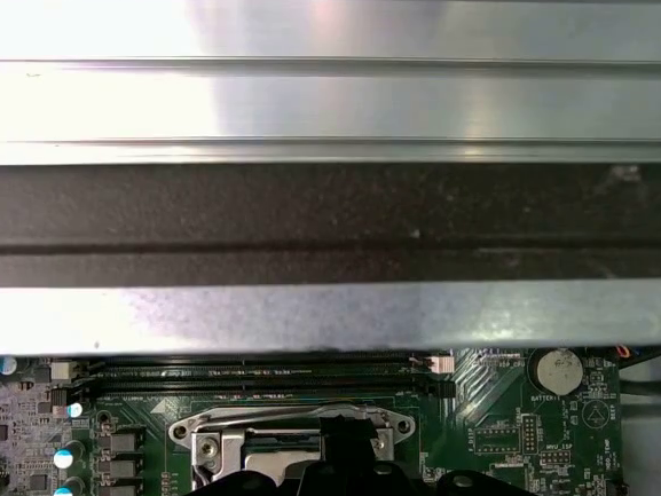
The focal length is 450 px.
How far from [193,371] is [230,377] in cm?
1.6

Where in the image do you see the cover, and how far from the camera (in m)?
[294,423], 0.186 m

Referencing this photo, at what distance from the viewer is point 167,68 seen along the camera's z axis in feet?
0.718

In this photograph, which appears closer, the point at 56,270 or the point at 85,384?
the point at 56,270

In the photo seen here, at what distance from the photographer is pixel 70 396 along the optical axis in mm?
169

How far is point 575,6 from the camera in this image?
23.0 cm

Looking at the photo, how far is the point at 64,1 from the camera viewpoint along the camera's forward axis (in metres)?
0.217

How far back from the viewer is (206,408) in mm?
186

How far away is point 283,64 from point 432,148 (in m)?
0.083

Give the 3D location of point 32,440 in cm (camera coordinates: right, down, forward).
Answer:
(-12.4, 8.0, 18.1)

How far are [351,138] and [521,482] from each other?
173mm

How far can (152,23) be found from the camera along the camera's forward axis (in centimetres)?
21.9

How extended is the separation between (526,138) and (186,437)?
21.0cm

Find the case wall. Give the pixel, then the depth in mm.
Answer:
(320, 222), 44 mm

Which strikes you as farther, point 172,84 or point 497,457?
point 172,84

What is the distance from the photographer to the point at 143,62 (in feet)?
0.716

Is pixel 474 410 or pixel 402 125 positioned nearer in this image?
pixel 474 410

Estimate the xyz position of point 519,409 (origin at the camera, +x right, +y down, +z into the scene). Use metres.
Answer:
(0.082, 0.070, 0.195)

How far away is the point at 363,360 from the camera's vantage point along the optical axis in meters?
0.190
